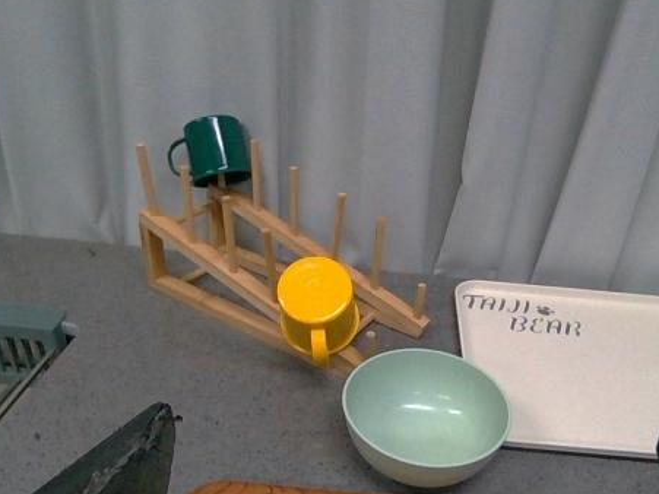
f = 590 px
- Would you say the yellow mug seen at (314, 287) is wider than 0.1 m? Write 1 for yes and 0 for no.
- 0
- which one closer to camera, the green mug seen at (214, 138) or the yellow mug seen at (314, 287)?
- The yellow mug
